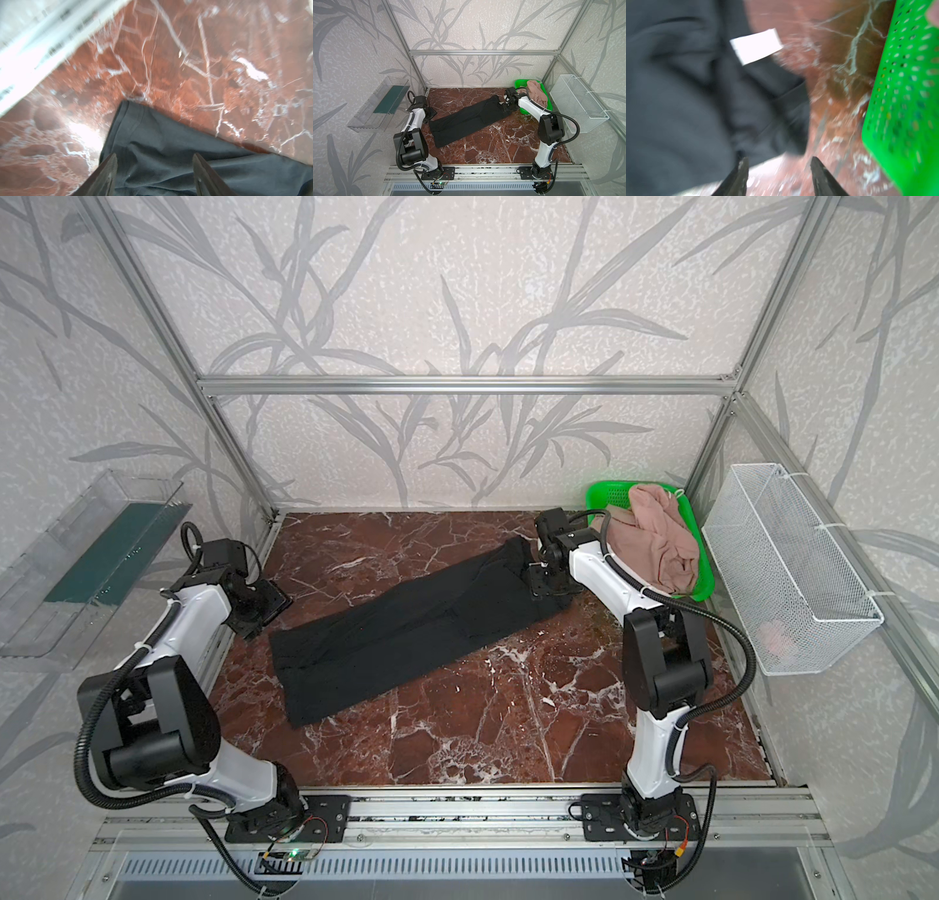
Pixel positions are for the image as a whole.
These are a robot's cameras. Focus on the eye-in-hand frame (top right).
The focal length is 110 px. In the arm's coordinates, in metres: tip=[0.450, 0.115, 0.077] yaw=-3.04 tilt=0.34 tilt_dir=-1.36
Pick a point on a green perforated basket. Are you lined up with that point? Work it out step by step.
Green perforated basket: at (905, 85)
Where the gripper would land: (779, 130)
Offset right in the picture ≈ 0.107 m
Offset up in the picture ≈ 0.061 m
Picture right, in the arm's axes = (cos(yaw), sin(yaw)) = (cos(-3.04), sin(-3.04)) = (-0.995, -0.101)
Picture up, in the arm's axes = (-sin(yaw), cos(yaw)) = (0.101, -0.995)
Move = offset right * picture right + offset up * picture up = 0.107 * (-0.995, -0.101) + 0.061 * (0.101, -0.995) = (-0.100, -0.072) m
Goal = tip + move = (0.450, 0.115) + (-0.100, -0.072) = (0.350, 0.043) m
Length of the move = sqrt((-0.100)^2 + (-0.072)^2) = 0.123 m
Lined up (within 0.02 m)? 0.123 >= 0.02, so no
